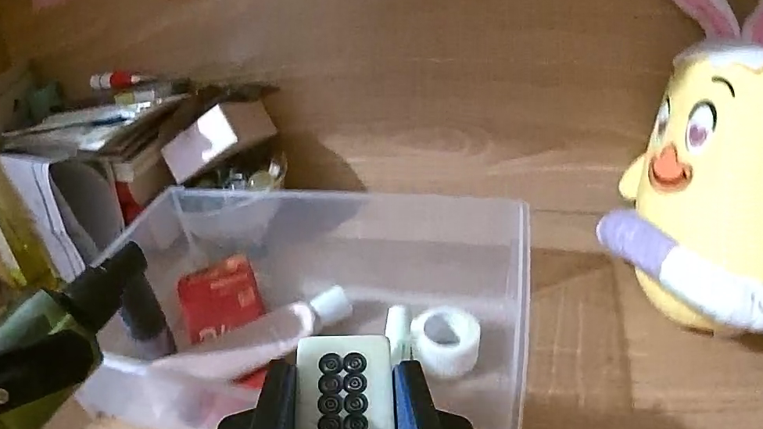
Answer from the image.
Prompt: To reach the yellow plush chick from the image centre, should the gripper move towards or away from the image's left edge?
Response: Away from

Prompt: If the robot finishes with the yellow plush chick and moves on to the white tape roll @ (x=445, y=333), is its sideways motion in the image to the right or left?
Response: Left

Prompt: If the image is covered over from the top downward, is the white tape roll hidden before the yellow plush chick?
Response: No

